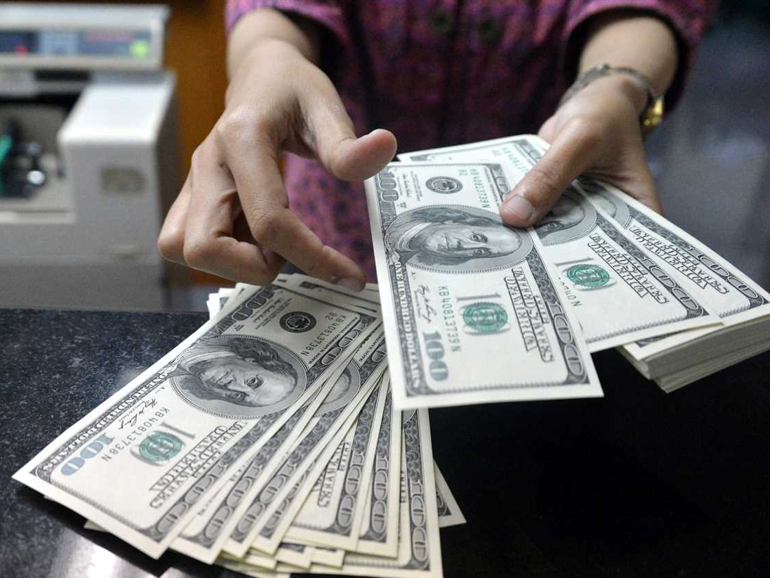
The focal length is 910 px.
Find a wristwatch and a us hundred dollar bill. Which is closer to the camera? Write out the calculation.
Wristwatch: pixel (640, 78), depth ~ 47.4 cm
Us hundred dollar bill: pixel (196, 414), depth ~ 34.5 cm
Compare the depths: 34.5 < 47.4
Answer: us hundred dollar bill
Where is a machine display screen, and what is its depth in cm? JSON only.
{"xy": [56, 43], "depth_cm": 75.5}
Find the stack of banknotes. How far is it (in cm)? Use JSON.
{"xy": [520, 293], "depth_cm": 37.2}
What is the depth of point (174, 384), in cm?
35.5
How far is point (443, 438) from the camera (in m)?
0.350
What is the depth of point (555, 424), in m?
0.359
